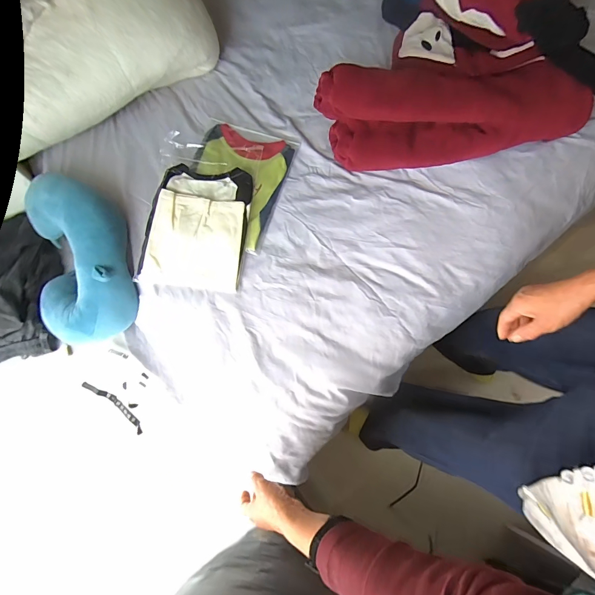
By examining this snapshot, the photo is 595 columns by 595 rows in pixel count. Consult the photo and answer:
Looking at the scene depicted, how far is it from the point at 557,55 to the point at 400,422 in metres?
0.86

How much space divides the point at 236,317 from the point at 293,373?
0.16 m

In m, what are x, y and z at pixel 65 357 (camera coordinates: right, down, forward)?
(-0.534, 0.137, 0.787)

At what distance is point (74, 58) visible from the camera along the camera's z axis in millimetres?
641

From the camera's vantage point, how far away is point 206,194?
0.73 metres

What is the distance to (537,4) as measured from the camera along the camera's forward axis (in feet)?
2.02

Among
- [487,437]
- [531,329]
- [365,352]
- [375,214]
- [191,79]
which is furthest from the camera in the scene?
[191,79]

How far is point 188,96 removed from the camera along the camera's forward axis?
820 millimetres

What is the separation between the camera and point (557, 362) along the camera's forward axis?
0.58 metres

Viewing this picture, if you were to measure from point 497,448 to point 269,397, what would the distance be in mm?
387

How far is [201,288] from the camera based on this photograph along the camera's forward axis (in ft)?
2.25

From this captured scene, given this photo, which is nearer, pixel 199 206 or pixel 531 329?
pixel 531 329

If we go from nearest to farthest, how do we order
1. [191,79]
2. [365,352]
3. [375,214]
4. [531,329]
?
[531,329]
[365,352]
[375,214]
[191,79]

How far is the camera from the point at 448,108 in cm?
71.3

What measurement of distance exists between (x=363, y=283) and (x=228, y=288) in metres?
0.28

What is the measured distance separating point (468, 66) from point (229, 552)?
1.13 metres

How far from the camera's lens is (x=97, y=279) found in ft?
2.12

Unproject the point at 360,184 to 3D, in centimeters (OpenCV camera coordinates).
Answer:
(14.2, -25.6, 77.4)

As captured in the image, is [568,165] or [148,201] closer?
[148,201]

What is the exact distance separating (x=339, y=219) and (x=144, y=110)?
0.53 m

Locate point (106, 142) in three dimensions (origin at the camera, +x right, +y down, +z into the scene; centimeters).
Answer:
(-43.3, -35.1, 77.5)

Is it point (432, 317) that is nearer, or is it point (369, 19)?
point (432, 317)

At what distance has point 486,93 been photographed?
2.352ft
